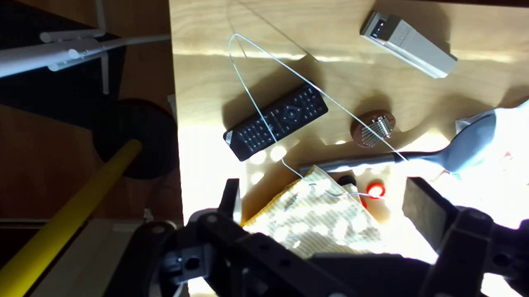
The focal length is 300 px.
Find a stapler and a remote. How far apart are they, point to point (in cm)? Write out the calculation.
Stapler: at (413, 45), depth: about 39.0 cm
Remote: at (285, 119), depth: about 45.7 cm
Difference in the image plane: about 18.3 cm
Depth difference = 45.7 - 39.0 = 6.7 cm
Distance = sqrt(difference in the image plane^2 + depth difference^2) = sqrt(18.3^2 + 6.7^2) = 19.5 cm
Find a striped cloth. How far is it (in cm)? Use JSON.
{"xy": [326, 218], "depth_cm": 52.0}
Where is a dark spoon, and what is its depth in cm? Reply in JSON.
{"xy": [458, 150], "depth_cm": 46.5}
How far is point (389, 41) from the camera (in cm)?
38.4
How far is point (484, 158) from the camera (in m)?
0.493
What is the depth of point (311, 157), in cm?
51.2
